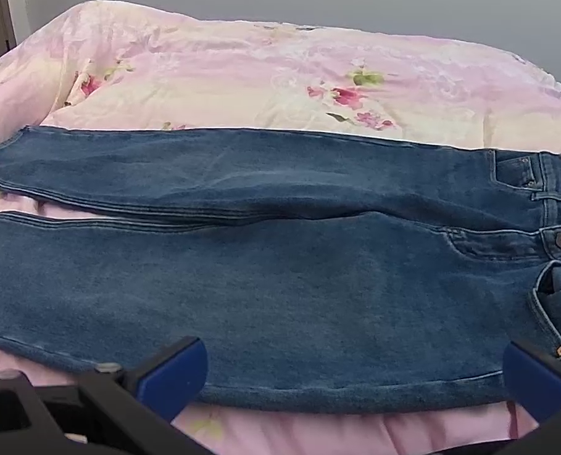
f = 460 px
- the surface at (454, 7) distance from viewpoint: 1.752 metres
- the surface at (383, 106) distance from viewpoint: 0.753 metres
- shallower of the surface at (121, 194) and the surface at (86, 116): the surface at (121, 194)
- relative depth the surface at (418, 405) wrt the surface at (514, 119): -0.326 metres
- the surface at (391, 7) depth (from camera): 1.839 metres
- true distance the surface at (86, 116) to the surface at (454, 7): 1.649 metres
